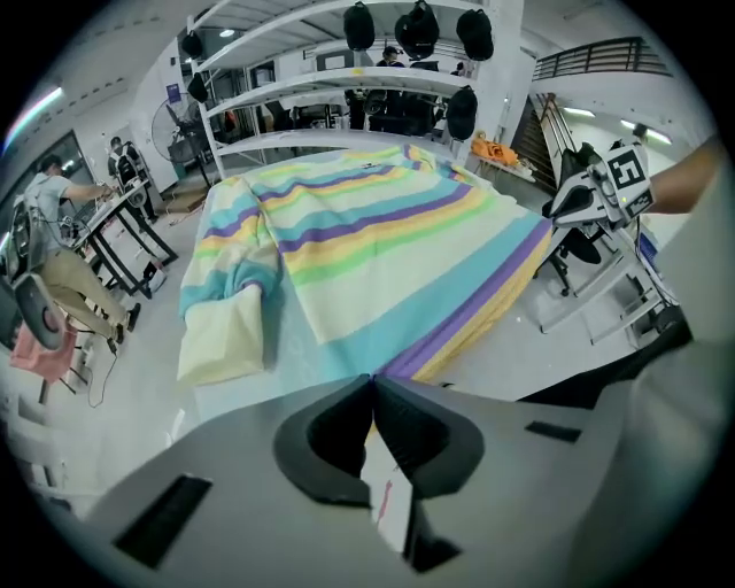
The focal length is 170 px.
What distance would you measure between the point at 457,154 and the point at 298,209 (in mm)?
954

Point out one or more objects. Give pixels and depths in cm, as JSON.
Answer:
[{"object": "tabletop", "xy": [288, 345], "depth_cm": 12.3}, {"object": "pale yellow cuff", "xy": [224, 339], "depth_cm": 10.6}]

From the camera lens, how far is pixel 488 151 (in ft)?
2.229

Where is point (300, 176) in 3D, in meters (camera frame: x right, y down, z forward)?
(-0.140, -0.241, 0.304)

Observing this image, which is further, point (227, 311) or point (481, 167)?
point (481, 167)

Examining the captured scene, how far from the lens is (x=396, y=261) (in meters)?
0.178

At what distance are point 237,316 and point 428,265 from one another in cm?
18.7

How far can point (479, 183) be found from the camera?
0.313 m

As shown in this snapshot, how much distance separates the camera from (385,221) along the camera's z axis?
0.724 ft

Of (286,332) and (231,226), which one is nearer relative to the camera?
(286,332)

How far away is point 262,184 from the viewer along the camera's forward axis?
0.853 feet

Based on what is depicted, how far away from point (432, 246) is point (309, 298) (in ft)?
0.497

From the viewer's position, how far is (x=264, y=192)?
9.75 inches

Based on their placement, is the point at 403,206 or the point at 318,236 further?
the point at 403,206

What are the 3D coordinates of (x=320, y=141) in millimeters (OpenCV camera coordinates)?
(-287, -923, 835)

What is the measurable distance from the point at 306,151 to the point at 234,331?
2.683 meters

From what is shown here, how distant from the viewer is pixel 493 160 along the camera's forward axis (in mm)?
679

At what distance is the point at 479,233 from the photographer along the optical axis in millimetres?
221
